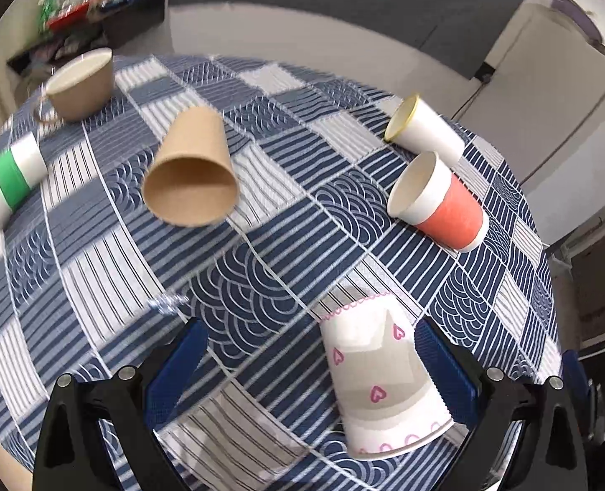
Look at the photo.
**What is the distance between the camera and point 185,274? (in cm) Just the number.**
17.2

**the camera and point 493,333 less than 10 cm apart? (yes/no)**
no

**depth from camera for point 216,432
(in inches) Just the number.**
5.1

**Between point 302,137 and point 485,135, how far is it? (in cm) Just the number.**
85.8

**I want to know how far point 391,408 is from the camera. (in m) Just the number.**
0.110

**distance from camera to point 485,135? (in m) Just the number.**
0.710

